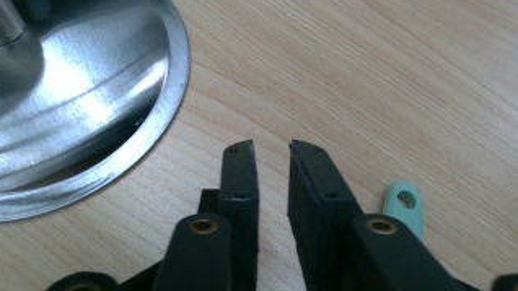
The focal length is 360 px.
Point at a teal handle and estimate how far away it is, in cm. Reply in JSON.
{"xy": [401, 200], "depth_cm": 14.9}
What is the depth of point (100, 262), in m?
0.13
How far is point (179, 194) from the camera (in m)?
0.14
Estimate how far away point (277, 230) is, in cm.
13.9
